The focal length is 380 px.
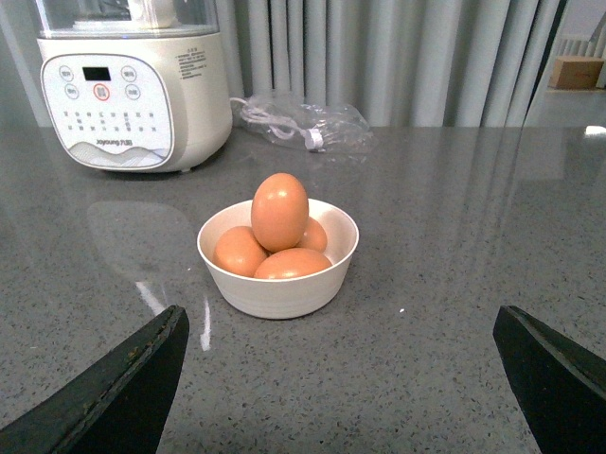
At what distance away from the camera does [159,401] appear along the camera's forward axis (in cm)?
8.6

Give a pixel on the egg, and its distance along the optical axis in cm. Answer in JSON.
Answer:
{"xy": [279, 210], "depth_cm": 25.7}

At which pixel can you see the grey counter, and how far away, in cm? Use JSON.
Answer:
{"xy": [454, 284], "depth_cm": 29.7}

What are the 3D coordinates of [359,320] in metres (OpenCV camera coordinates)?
(0.038, 0.062, 0.263)

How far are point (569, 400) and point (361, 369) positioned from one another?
6.36 inches

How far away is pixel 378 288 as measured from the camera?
0.964ft

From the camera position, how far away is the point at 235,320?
0.264 meters

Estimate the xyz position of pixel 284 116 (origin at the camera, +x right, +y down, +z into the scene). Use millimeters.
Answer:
(-33, -192, 630)

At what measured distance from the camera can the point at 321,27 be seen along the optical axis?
61.2cm

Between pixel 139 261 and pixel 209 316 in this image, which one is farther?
pixel 139 261

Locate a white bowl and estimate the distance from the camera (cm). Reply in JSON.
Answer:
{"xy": [279, 293], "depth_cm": 23.7}

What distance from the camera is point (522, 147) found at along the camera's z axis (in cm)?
58.4

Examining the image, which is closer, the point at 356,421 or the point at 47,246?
the point at 356,421

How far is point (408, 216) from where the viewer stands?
39.7 cm

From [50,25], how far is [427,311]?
1.596 ft

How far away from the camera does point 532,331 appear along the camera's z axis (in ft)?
0.280

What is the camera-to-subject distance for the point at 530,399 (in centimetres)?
8.6

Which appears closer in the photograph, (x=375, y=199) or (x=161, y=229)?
(x=161, y=229)

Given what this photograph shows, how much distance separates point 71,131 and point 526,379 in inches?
19.86

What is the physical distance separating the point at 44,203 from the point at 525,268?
50.0 cm
